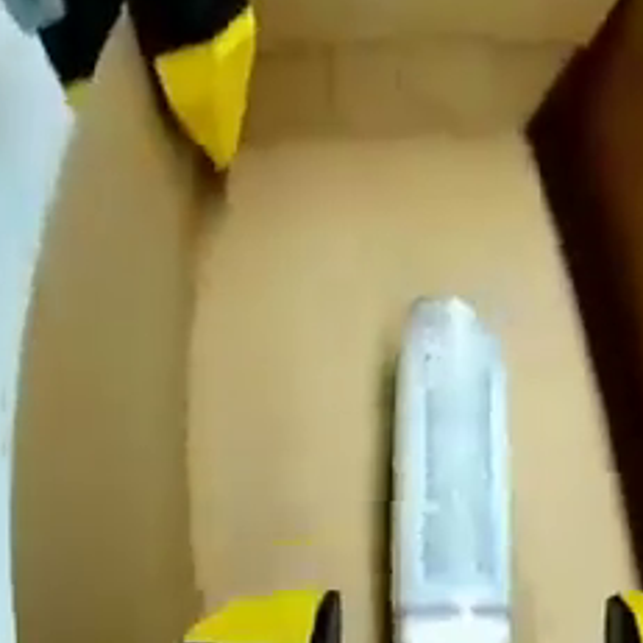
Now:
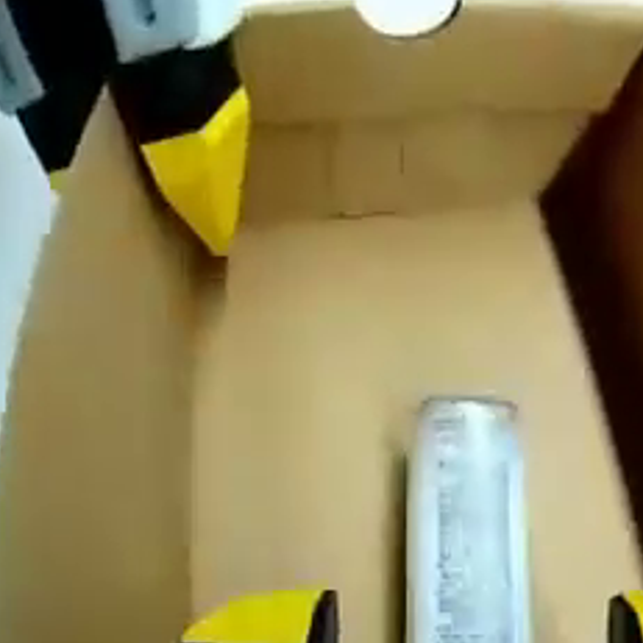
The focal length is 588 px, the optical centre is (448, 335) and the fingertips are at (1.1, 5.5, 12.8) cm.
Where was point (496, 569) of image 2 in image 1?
[478, 463]
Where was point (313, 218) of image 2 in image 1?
[312, 136]
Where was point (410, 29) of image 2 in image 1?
out of view
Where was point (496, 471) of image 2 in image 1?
[480, 374]
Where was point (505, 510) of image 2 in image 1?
[487, 411]
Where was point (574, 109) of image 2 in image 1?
[559, 42]
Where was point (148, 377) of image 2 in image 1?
[156, 283]
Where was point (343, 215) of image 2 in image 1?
[341, 135]
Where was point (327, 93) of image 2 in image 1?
[328, 18]
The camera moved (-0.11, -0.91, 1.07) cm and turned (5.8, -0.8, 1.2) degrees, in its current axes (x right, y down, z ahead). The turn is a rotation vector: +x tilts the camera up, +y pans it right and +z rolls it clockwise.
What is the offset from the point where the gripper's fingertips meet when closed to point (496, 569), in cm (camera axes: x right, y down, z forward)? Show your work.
Match in image 1: (478, 463)
Lens distortion: too large to triangulate
Depth ≈ 12.6 cm
Right of the camera ≈ 1.1 cm
Down from the camera ≈ 5.3 cm
Offset = (right, down, depth) - fingertips = (1.1, 5.3, 12.6) - (1.1, 5.5, 12.8) = (0.0, -0.2, -0.2) cm
Between the fingers? yes
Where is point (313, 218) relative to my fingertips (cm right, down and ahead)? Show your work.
Match in image 1: (312, 136)
Lens distortion: too large to triangulate
Depth ≈ 20.6 cm
Right of the camera ≈ -4.9 cm
Down from the camera ≈ -4.2 cm
Offset = (right, down, depth) - fingertips = (-4.9, -4.2, 20.6) - (1.1, 5.5, 12.8) = (-6.0, -9.7, 7.8) cm
Between the fingers? no
